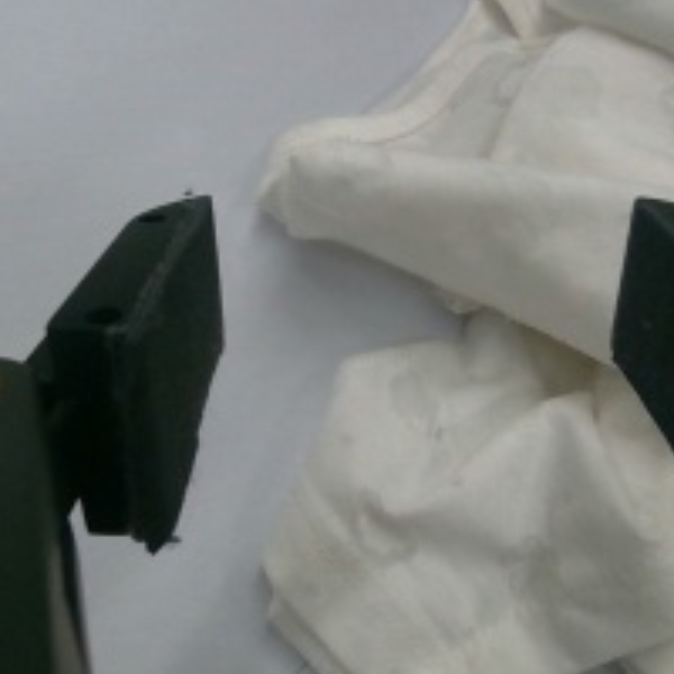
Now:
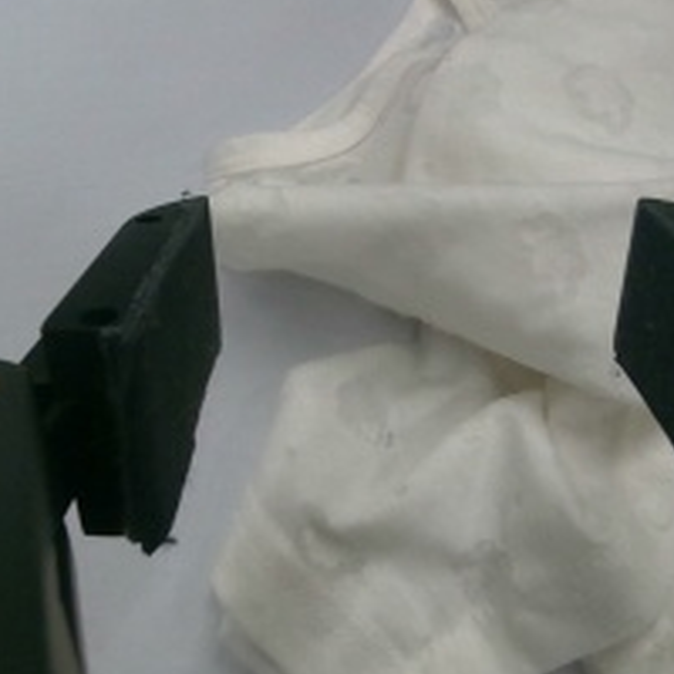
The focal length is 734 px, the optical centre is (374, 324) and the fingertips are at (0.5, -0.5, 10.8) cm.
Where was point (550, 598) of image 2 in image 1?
[597, 595]
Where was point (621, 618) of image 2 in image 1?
[667, 617]
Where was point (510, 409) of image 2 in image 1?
[562, 408]
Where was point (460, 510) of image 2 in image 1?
[510, 504]
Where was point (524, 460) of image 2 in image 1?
[576, 458]
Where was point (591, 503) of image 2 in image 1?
[642, 503]
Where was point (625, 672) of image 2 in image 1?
[666, 672]
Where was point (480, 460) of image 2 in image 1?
[531, 456]
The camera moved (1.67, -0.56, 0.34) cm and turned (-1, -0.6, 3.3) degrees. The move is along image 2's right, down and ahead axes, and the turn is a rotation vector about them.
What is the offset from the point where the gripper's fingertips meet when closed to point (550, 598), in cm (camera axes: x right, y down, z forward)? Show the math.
Same point in image 1: (597, 595)
Lens distortion: small
With the camera's turn undone = (597, 595) rotated by (1, 0.6, -3.3) degrees = (619, 568)
Parallax in x = 619 − 550 = 69 px
Pixels from centre = 619 − 374 = 245 px
Depth = (focal length × move right − pixels from centre × move ahead) ÷ parallax = (734 × 1.67 − 245 × 0.34) ÷ 69 = (1225.78 − 83.3) ÷ 69 = 1142.48 ÷ 69 = 16.6 cm
Right of the camera = (x − centre x) × depth ÷ focal length = (550 − 374) × 16.6 ÷ 734 = 4.0 cm
Down from the camera = (y − centre y) × depth ÷ focal length = (598 − 324) × 16.6 ÷ 734 = 6.2 cm
From the fingertips = (right, down, depth) − fingertips = (4.0, 6.2, 16.6) − (0.5, -0.5, 10.8) = (3.5, 6.7, 5.8) cm
Between the fingers? no
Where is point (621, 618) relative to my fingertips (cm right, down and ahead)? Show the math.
Same point in image 1: (667, 617)
Lens distortion: small
With the camera's turn undone = (667, 617) rotated by (1, 0.6, -3.3) degrees = (690, 586)
Parallax in x = 690 − 621 = 69 px
Pixels from centre = 690 − 374 = 316 px
Depth = (focal length × move right − pixels from centre × move ahead) ÷ parallax = (734 × 1.67 − 316 × 0.34) ÷ 69 = (1225.78 − 107.44) ÷ 69 = 1118.34 ÷ 69 = 16.2 cm
Right of the camera = (x − centre x) × depth ÷ focal length = (621 − 374) × 16.2 ÷ 734 = 5.5 cm
Down from the camera = (y − centre y) × depth ÷ focal length = (618 − 324) × 16.2 ÷ 734 = 6.5 cm
From the fingertips = (right, down, depth) − fingertips = (5.5, 6.5, 16.2) − (0.5, -0.5, 10.8) = (5.0, 7.0, 5.4) cm
Between the fingers? no
